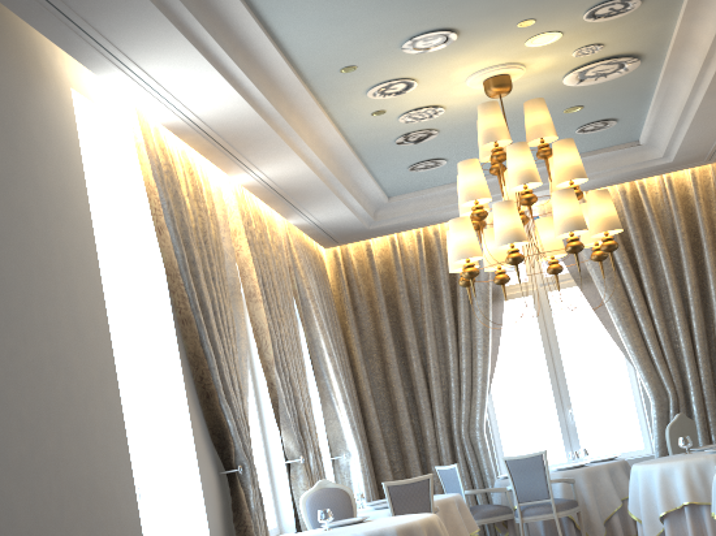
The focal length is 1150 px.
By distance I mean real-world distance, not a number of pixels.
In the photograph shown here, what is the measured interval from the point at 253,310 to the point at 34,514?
5.40m

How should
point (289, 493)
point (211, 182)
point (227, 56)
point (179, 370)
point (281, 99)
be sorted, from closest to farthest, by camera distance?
point (227, 56) → point (179, 370) → point (281, 99) → point (211, 182) → point (289, 493)

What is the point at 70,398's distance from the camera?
20.8ft

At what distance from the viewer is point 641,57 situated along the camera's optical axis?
10.3 metres

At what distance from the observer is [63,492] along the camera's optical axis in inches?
235

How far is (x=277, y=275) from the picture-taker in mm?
11791

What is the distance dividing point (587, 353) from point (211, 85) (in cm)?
1432

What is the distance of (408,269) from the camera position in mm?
14987

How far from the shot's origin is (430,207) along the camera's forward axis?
14050mm

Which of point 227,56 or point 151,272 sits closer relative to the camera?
point 227,56

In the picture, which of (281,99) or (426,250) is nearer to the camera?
(281,99)

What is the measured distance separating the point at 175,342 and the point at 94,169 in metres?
1.51

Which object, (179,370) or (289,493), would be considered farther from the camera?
(289,493)

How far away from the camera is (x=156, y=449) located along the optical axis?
27.7ft

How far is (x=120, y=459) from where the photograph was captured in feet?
22.6

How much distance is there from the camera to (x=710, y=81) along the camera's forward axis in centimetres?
1059

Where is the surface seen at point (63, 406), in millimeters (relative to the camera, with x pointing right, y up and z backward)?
(-1620, -762, -6212)

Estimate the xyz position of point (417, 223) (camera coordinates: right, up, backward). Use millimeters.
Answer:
(721, 551, -14449)

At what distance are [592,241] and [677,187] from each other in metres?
5.08

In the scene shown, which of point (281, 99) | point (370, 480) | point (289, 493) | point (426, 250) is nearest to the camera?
point (281, 99)

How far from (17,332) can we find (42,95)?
1.75 metres

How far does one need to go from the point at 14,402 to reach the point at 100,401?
45.8 inches

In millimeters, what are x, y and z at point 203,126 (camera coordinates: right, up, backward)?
(-1186, 1084, -8847)
